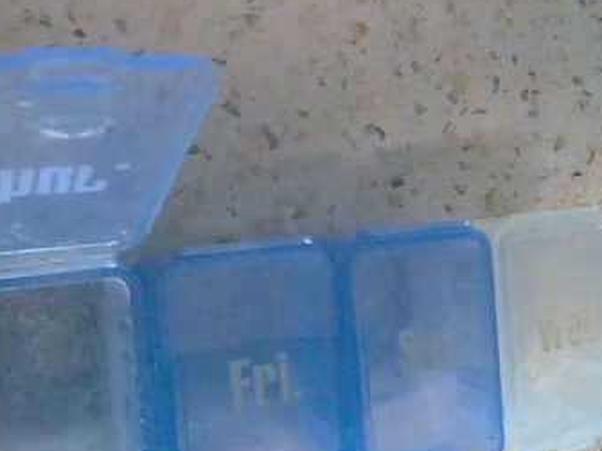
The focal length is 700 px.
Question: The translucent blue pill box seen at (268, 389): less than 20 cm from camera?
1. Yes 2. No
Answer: 1. Yes

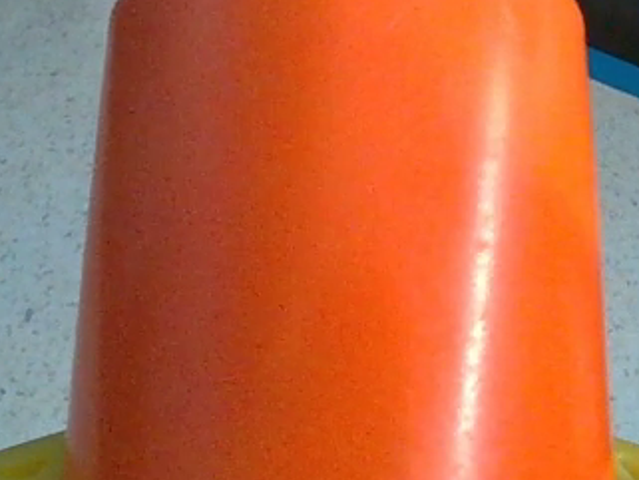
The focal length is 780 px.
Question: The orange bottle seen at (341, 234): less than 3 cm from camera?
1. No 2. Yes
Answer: 1. No

